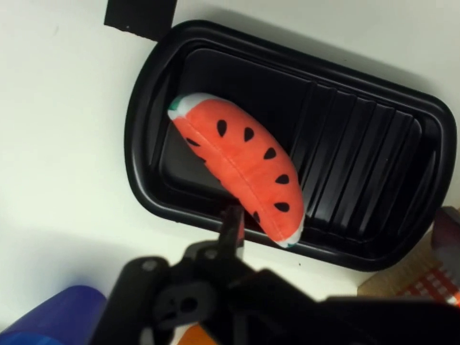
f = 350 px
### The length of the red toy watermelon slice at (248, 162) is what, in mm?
Roughly 124 mm

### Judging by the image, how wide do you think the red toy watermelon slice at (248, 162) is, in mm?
Roughly 53 mm

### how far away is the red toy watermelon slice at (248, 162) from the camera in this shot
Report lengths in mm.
Roughly 255 mm

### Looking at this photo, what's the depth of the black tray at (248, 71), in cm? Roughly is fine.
Roughly 28 cm

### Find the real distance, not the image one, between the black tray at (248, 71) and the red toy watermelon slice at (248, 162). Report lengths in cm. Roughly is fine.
Roughly 8 cm

